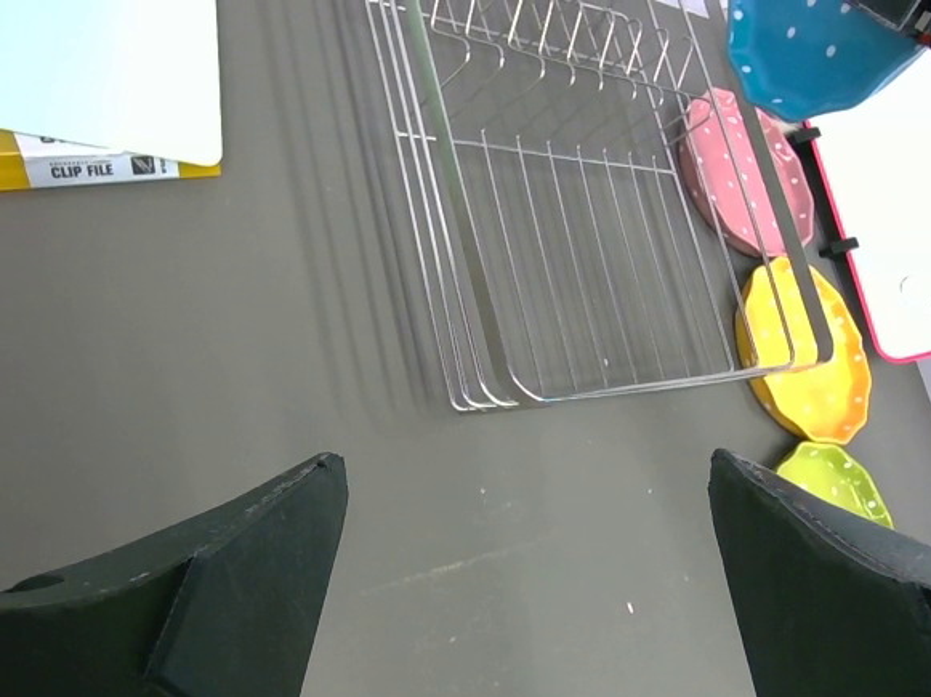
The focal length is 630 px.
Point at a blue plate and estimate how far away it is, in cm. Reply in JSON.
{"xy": [806, 56], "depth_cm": 43.8}
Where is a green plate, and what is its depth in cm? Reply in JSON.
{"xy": [821, 468], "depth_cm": 59.0}
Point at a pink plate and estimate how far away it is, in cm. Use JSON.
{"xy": [707, 164], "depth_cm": 64.0}
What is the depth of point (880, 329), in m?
0.711
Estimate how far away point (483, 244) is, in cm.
46.7
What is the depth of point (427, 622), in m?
0.371
